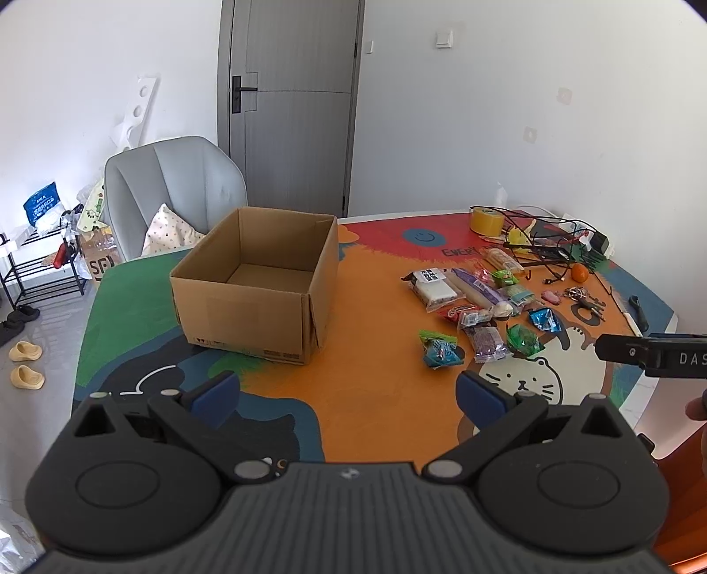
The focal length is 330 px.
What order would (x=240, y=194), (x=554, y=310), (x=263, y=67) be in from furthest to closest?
(x=263, y=67), (x=240, y=194), (x=554, y=310)

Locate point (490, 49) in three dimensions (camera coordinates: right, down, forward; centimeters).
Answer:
(53.7, -94.0, 91.0)

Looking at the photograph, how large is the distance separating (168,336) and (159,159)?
2.396 feet

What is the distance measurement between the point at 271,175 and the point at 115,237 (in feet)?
4.67

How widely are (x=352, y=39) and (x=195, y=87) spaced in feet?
3.35

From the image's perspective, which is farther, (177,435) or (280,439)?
(280,439)

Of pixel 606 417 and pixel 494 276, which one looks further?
pixel 494 276

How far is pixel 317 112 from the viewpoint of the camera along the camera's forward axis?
1845 mm

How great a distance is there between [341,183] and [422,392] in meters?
2.08

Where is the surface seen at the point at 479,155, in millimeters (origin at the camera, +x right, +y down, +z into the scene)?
(514, -554, 1148)

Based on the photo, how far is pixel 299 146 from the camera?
1932 millimetres

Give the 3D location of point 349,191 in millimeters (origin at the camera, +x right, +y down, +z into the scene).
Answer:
(-1, -738, 2253)

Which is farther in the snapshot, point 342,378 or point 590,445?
point 342,378

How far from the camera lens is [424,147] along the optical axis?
1.44 metres

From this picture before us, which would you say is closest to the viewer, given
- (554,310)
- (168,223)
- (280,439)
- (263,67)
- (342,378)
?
(280,439)

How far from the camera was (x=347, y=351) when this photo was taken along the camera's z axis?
1.284 feet

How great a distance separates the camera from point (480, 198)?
120.9cm

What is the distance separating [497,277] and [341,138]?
1.84 metres

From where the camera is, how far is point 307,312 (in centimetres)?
31.5

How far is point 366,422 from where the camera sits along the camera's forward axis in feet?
1.01

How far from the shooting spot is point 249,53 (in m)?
1.45

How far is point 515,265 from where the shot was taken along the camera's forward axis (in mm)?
565

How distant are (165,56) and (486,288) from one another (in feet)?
6.38
